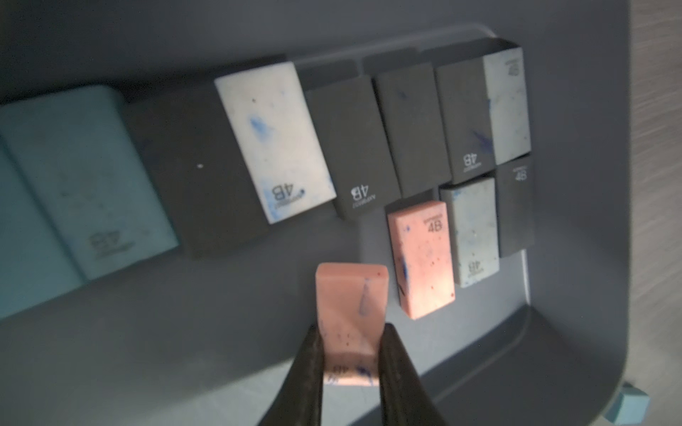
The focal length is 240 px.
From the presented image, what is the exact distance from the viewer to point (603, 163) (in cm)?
9.5

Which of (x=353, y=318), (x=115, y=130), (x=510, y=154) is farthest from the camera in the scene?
(x=510, y=154)

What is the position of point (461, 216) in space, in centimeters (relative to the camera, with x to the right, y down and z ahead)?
(5.0, 0.5, 10.5)

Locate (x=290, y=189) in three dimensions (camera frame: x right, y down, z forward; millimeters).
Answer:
(-18, -5, 77)

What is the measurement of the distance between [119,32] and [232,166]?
0.044 meters

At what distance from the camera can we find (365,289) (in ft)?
0.264

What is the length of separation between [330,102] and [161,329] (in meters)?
0.093

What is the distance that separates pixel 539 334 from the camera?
0.448 ft

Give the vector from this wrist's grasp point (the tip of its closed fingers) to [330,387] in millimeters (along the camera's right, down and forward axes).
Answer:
(-7, 26, 11)

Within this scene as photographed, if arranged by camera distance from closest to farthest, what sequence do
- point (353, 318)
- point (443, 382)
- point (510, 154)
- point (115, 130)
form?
point (115, 130) < point (353, 318) < point (510, 154) < point (443, 382)

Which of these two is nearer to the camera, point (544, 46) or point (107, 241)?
point (107, 241)

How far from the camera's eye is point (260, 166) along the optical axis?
0.240 feet

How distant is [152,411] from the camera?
0.084 m

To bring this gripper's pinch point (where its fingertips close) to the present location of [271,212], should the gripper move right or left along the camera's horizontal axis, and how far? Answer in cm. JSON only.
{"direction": "left", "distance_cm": 2.4}

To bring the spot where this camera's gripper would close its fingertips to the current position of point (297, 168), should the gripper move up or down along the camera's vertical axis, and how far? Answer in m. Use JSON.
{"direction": "up", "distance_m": 0.062}

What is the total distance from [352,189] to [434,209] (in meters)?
0.037

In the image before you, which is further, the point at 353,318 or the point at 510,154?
the point at 510,154

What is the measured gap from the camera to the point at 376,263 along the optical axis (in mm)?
106

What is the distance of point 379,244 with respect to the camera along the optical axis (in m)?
0.105

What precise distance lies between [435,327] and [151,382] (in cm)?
12.1

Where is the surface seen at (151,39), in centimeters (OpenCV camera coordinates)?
(-5.5, -4.4, 6.7)

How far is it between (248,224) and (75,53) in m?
0.060

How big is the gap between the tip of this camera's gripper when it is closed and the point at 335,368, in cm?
1.1

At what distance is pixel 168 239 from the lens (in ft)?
0.223

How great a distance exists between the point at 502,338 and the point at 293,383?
134 mm

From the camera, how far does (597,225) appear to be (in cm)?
10.3

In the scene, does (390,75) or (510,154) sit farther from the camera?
(510,154)
